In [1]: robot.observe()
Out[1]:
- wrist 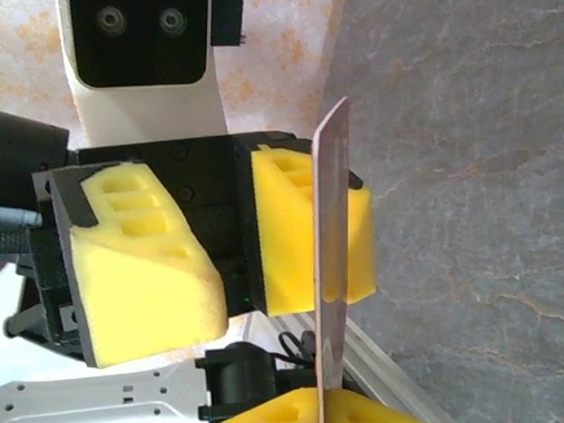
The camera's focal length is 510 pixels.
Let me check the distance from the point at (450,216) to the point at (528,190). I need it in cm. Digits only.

8.1

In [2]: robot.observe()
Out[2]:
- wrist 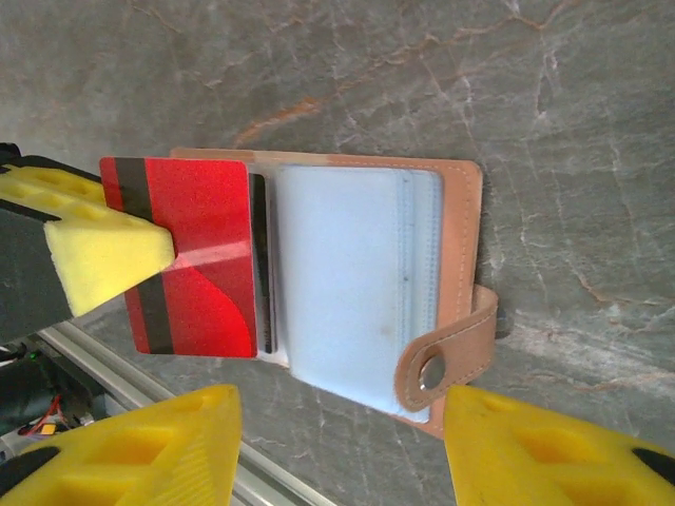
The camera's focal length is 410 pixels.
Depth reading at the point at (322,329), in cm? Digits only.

16.9

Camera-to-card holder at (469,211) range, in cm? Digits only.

13.0

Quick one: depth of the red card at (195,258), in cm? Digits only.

16.0

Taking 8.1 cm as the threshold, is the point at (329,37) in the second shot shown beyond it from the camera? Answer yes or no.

yes

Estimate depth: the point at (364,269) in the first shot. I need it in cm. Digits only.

13.2

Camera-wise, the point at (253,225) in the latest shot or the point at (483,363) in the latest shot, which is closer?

point at (483,363) in the latest shot

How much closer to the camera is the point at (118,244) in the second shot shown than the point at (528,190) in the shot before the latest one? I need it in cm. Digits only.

19.5

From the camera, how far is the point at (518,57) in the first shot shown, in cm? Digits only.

36.5

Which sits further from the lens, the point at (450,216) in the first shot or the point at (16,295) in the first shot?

point at (450,216) in the first shot

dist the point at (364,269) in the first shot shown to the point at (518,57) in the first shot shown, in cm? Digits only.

30.8

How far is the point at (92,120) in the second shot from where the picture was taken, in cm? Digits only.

26.5

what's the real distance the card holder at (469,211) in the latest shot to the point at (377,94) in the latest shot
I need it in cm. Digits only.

5.3

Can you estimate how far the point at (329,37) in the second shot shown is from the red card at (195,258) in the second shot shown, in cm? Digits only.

9.7

